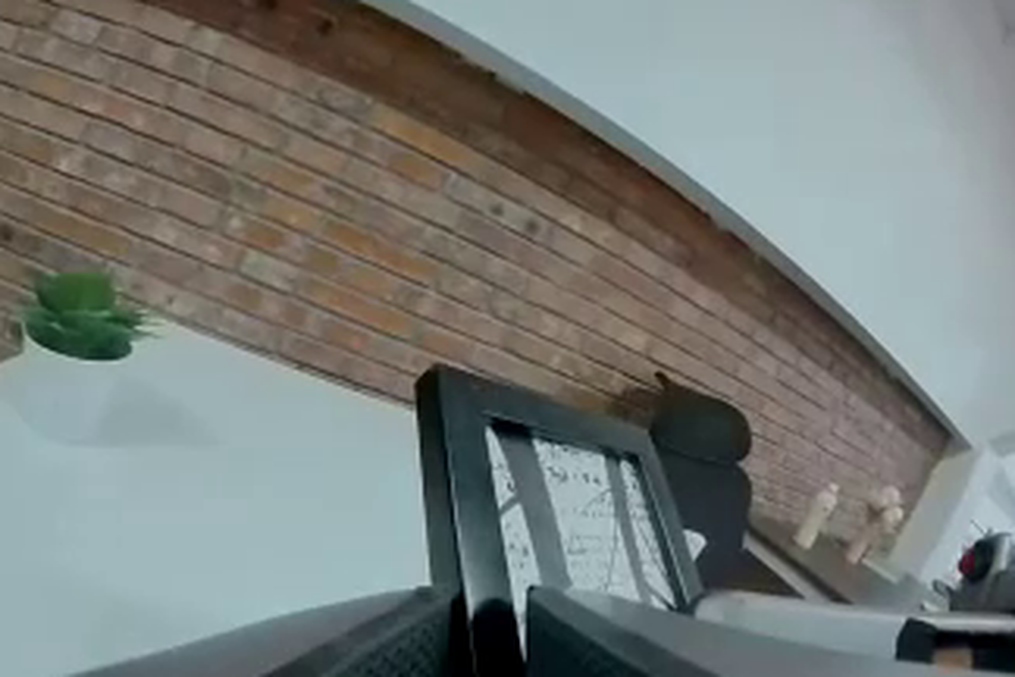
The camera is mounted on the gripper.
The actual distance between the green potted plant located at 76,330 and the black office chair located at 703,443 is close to 44.4 inches.
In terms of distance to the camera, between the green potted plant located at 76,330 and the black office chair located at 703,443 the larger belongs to the black office chair.
